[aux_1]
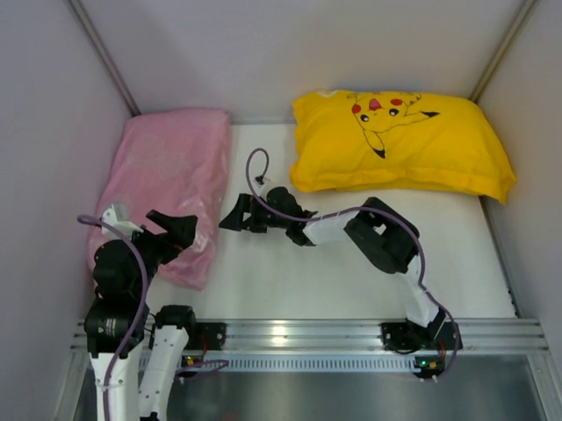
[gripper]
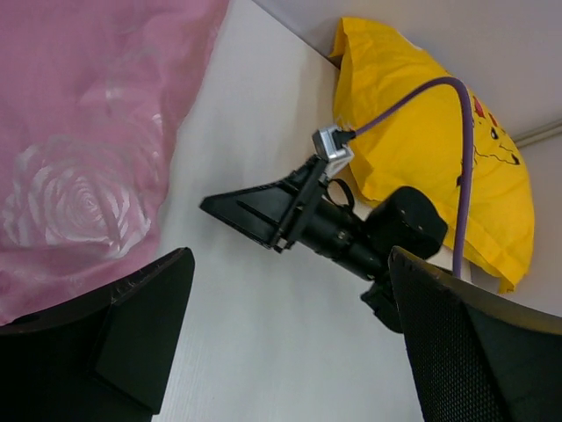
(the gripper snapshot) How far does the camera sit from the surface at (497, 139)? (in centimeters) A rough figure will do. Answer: 67
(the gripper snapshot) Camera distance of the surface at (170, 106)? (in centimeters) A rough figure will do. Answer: 37
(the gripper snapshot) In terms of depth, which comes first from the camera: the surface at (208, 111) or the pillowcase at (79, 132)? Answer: pillowcase at (79, 132)
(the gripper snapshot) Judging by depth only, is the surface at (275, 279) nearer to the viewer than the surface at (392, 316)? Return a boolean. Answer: False
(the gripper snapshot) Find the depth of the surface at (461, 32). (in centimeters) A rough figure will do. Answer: 67
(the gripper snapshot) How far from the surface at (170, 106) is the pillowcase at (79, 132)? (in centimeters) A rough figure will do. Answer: 11
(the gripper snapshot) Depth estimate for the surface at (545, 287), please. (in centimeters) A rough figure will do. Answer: 80
